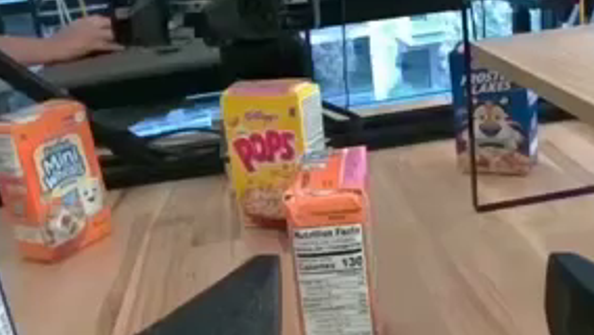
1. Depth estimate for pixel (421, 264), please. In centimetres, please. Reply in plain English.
Looks like 50.6 centimetres.
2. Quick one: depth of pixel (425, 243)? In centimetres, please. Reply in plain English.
53.8 centimetres.
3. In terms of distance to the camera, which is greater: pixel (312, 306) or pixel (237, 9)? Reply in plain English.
The more distant is pixel (237, 9).
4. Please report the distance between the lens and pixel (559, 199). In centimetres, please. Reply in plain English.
It's roughly 57.8 centimetres from the lens.
